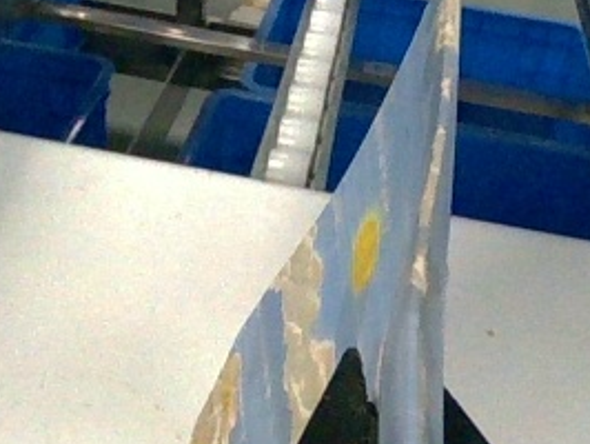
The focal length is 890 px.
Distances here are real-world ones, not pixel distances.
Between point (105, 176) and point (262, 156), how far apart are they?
13.3 cm

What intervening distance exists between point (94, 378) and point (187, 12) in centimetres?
95.8

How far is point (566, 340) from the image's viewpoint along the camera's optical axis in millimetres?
345

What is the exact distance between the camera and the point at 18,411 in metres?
0.308

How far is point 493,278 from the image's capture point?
362mm

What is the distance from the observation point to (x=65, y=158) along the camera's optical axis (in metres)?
0.384

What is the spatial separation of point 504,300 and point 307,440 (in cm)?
28.5

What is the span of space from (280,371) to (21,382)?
18.6cm

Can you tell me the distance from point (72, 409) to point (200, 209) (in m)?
0.100

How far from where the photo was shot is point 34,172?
377 mm

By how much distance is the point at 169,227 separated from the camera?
36.6 centimetres

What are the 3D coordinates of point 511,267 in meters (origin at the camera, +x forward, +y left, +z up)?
(0.366, -0.089, -0.018)

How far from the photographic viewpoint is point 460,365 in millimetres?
334

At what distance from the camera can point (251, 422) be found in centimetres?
16.8

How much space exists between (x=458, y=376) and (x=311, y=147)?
20.1 cm

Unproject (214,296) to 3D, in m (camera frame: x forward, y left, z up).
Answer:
(0.345, 0.031, -0.028)

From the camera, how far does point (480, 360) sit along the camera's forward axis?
1.100ft

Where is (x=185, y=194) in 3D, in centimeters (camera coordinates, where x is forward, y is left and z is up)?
(37.7, 4.6, 1.2)
